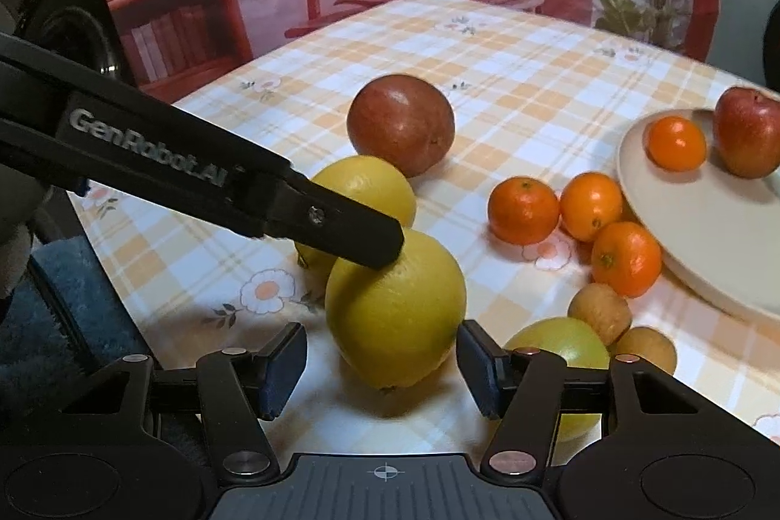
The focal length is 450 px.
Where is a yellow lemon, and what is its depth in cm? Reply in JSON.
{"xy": [393, 321], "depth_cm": 14.0}
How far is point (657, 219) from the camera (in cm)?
22.3
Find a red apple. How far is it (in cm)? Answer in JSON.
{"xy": [753, 124], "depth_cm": 20.3}
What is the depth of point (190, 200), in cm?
8.4
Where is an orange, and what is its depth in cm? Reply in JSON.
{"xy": [591, 201], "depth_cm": 20.7}
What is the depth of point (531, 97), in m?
0.347
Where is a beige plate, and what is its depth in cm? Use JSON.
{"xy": [729, 234], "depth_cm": 20.6}
